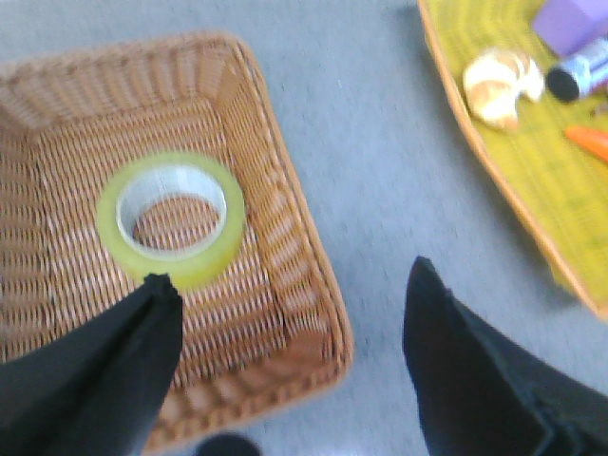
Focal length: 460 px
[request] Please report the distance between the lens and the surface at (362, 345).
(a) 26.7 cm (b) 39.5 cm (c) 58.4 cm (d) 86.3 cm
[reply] b
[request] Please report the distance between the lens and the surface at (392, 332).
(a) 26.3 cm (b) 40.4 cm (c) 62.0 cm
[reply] b
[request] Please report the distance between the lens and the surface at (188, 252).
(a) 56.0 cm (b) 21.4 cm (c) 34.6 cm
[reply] c
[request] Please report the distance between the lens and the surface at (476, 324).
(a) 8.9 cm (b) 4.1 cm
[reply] a
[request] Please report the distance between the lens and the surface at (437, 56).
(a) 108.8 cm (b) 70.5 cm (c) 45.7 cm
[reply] c
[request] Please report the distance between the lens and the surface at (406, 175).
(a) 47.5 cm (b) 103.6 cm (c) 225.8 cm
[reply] a
